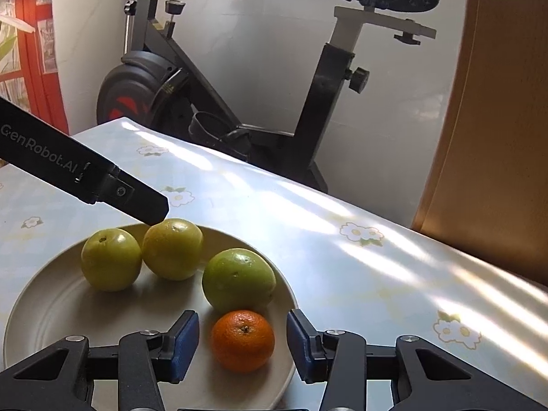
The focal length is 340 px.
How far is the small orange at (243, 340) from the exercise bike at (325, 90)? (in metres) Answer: Around 0.619 metres, point to point.
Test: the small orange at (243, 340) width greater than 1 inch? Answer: yes
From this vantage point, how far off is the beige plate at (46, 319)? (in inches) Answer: 8.4 inches or so.
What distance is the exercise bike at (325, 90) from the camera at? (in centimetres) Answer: Around 65.4 centimetres.
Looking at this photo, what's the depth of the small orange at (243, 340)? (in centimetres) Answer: The small orange at (243, 340) sits about 18.7 centimetres away.
